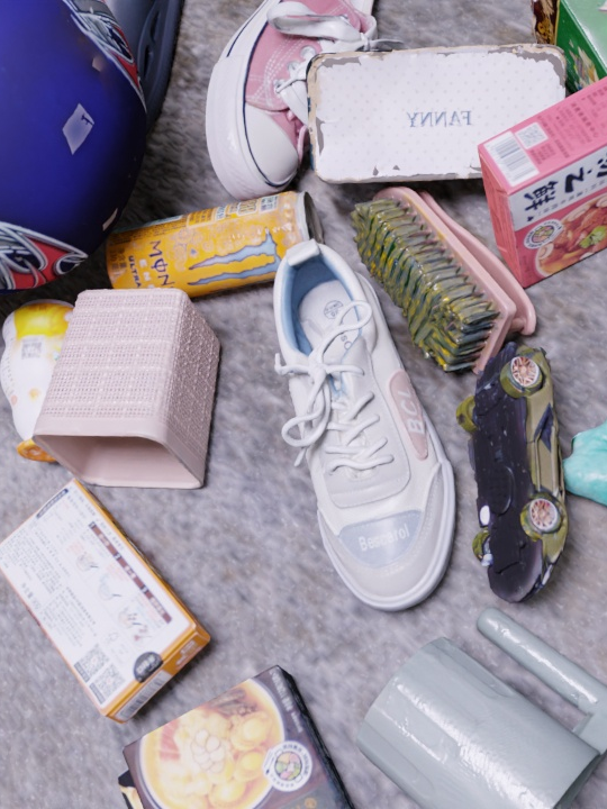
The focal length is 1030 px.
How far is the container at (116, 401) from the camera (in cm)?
68.2
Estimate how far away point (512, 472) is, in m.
0.591
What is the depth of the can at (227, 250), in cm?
72.5
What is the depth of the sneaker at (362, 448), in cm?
63.5
